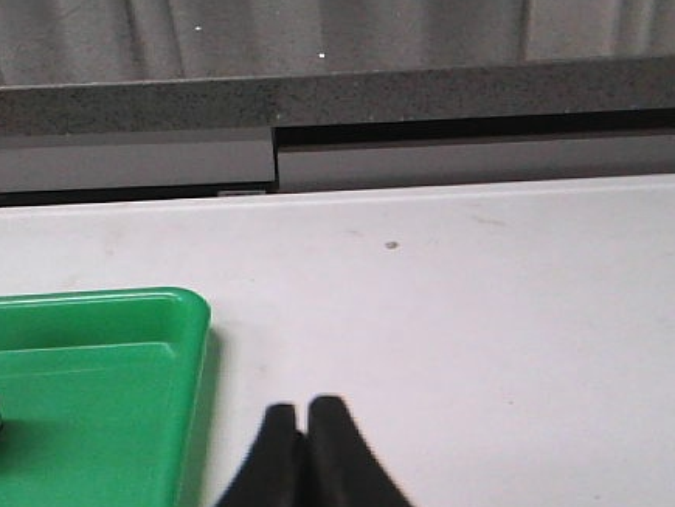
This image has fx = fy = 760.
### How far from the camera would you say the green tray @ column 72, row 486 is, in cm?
The green tray @ column 72, row 486 sits about 34.3 cm away.

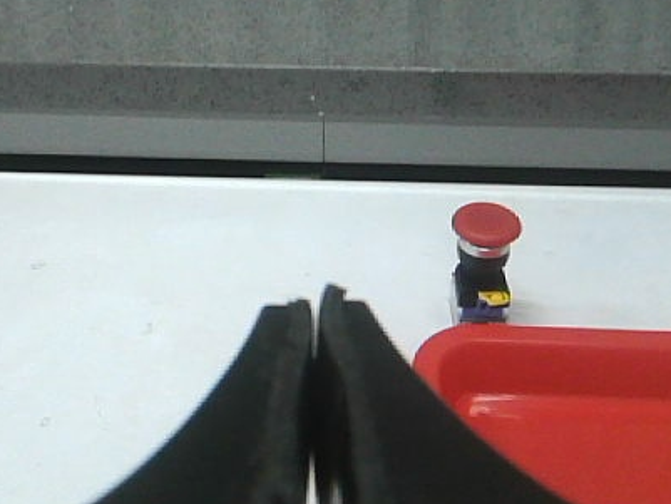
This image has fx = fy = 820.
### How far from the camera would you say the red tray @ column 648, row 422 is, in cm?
The red tray @ column 648, row 422 sits about 45.0 cm away.

